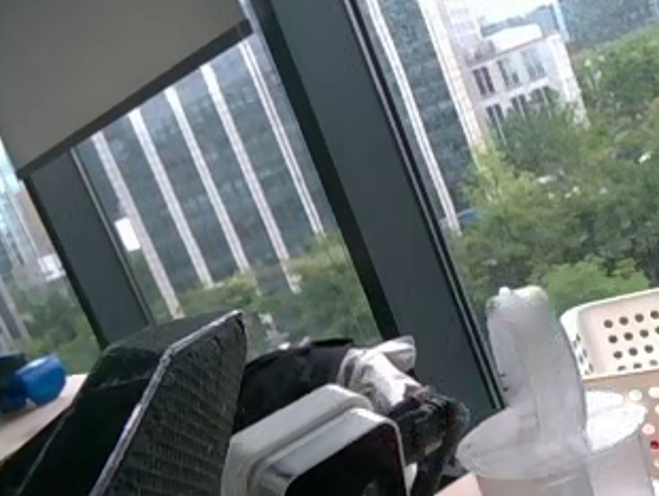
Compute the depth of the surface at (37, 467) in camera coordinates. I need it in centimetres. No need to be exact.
7 cm.
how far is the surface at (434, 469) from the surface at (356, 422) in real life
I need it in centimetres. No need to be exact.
4 cm.
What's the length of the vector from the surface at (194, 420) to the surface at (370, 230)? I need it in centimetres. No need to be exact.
108 cm.
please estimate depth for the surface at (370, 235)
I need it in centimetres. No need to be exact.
116 cm.
